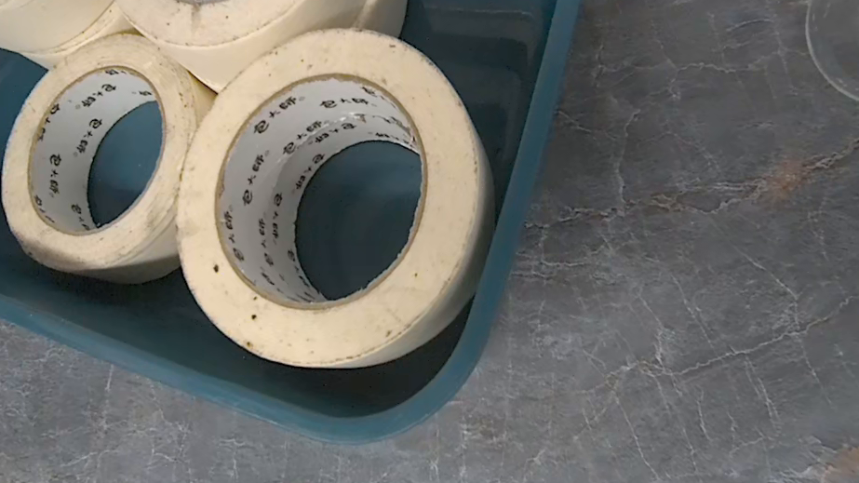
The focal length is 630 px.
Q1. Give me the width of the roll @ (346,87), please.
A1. My estimate is 11.6 centimeters.

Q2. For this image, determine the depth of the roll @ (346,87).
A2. Roughly 23.4 centimeters from the viewpoint.

